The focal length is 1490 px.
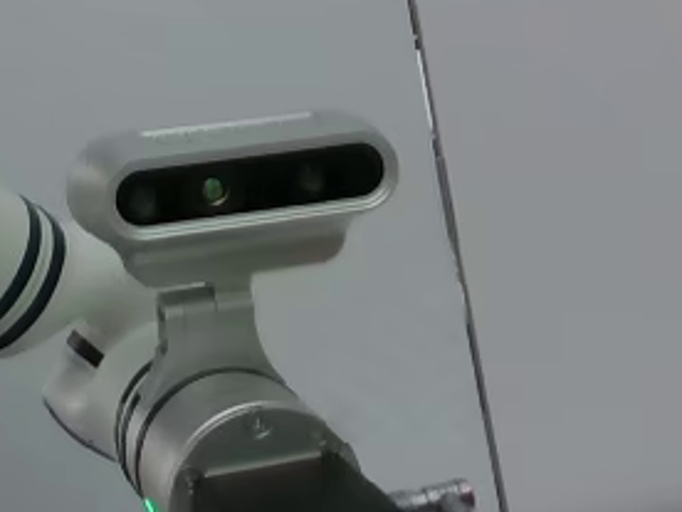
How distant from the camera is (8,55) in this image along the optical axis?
0.791 m

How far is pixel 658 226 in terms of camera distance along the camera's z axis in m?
0.835

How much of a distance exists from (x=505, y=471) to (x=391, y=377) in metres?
0.083

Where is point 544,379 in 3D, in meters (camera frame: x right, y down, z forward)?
(0.112, 0.068, 0.844)

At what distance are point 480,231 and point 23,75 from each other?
0.262 metres

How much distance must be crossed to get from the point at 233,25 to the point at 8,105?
5.07 inches

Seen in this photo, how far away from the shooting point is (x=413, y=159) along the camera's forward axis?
2.684ft

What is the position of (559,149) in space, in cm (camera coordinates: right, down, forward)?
(11.7, -5.7, 82.4)

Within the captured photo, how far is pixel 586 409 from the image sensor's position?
0.849 m

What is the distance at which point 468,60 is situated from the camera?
2.666 feet

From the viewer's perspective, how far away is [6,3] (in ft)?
2.582

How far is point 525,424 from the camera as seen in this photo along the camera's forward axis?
84.7 cm

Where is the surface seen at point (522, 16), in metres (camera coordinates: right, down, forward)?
(0.096, -0.128, 0.811)

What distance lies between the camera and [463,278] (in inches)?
32.77

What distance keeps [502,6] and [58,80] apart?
241mm

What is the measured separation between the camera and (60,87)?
79.6 centimetres

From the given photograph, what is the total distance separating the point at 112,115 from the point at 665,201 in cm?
30.2

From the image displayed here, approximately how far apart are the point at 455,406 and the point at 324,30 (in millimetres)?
220
